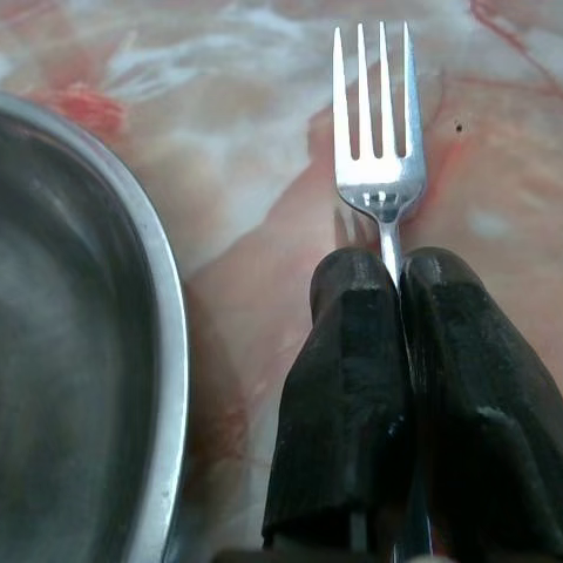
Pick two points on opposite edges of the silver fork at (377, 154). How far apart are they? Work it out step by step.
True size ≈ 2.5 cm
Opposite edges: (334, 157), (423, 152)
Size in pixels = sqrt((423 - 334)^2 + (157 - 152)^2) = 89 px
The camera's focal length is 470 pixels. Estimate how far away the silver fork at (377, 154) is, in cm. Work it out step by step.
Depth = focal length * true size / size in pixels = 470 * 2.5 / 89 = 13.2 cm
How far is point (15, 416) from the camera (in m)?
0.10
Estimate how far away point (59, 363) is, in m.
0.11
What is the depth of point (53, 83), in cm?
18.1
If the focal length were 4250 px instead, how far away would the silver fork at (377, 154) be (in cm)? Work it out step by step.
Depth = focal length * true size / size in pixels = 4250 * 2.5 / 89 = 119.4 cm
